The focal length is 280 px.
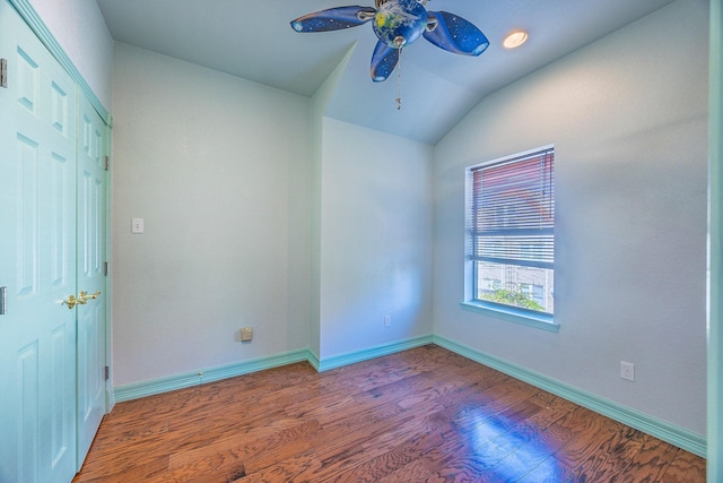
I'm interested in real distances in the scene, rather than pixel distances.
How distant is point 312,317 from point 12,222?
7.00 ft

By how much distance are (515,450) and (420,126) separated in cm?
282

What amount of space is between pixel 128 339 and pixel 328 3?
2751mm

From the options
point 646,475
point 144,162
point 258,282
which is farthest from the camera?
point 258,282

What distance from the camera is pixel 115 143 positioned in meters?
2.04

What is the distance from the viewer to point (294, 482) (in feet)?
4.60

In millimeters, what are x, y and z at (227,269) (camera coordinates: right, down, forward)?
(-1194, 252, 2463)

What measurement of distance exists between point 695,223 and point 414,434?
211 cm

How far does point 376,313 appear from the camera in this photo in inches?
116

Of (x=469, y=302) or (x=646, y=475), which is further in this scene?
(x=469, y=302)

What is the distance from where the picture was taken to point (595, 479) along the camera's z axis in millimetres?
1439

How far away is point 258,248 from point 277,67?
1.59 metres

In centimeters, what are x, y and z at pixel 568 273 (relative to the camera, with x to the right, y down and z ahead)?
(164, 25, 219)

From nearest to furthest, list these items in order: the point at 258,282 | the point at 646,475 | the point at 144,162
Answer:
the point at 646,475
the point at 144,162
the point at 258,282

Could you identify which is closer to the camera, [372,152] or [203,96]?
[203,96]

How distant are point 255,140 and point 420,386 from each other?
2638 millimetres

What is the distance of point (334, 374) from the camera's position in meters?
2.53

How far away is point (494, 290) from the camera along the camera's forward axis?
9.38 feet

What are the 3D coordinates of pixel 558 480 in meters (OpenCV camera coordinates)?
(1.02, 1.24, 1.43)

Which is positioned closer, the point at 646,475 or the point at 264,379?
the point at 646,475

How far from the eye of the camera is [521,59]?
88.0 inches

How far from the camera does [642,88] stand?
1823mm

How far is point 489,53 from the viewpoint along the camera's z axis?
2.19m
